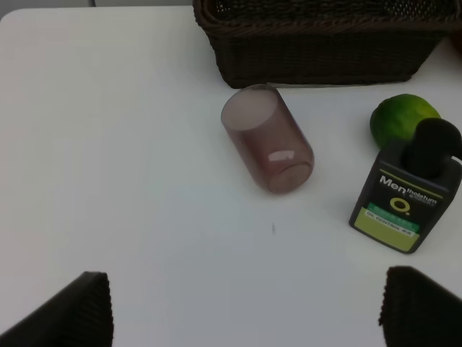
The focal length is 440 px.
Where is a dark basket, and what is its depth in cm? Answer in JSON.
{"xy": [325, 43], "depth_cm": 47.1}
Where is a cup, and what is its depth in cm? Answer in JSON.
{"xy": [267, 148], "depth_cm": 40.5}
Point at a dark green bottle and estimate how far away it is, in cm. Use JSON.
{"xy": [408, 196], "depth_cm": 34.1}
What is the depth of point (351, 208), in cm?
43.4
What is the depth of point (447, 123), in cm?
32.2
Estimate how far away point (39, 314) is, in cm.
9.6
